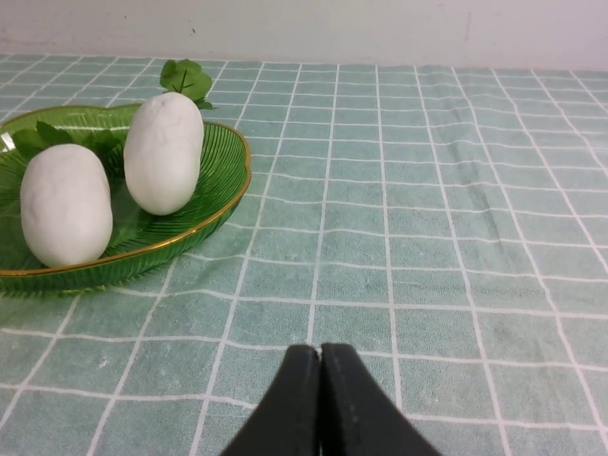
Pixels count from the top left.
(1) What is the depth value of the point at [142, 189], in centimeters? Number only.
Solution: 41.1
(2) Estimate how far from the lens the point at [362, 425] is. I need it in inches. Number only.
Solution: 3.3
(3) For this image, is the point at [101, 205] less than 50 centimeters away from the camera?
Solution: Yes.
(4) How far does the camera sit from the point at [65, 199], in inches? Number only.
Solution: 14.2
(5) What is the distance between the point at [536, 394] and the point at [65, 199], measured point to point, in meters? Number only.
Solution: 0.295
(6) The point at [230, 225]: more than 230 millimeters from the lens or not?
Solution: Yes.
